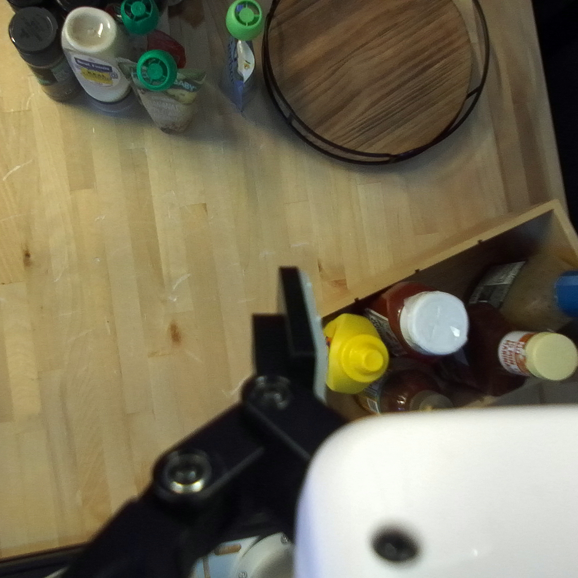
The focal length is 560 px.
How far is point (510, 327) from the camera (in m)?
0.474
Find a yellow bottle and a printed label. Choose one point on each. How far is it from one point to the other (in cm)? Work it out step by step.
Yellow bottle: at (357, 356), depth: about 44.6 cm
Printed label: at (514, 342), depth: about 44.5 cm
Difference in the image plane: about 12.5 cm
Depth difference = 44.6 - 44.5 = 0.1 cm
Straight-line distance = sqrt(difference in the image plane^2 + depth difference^2) = sqrt(12.5^2 + 0.1^2) = 12.5 cm
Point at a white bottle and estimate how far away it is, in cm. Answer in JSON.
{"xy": [93, 35], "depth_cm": 47.4}
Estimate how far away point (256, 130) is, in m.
0.615
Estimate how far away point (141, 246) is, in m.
0.598
